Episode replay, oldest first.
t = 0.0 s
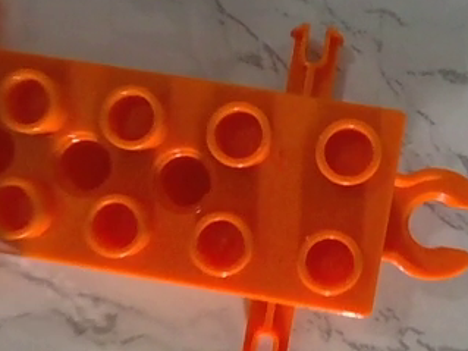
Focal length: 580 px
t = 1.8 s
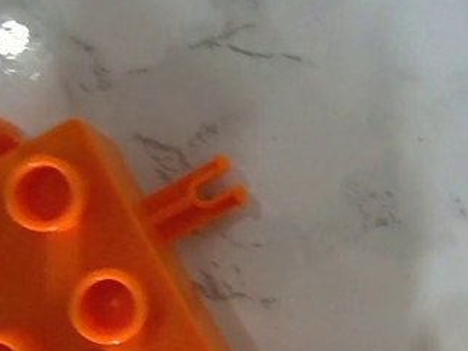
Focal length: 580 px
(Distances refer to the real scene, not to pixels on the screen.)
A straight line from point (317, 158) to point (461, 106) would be 2.6 cm long.
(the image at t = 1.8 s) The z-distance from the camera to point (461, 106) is 9.6 cm.
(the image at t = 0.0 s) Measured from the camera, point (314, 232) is 8.4 cm away.
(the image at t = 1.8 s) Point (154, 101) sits 9.7 cm from the camera.
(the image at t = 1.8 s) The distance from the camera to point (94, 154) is 7.7 cm.
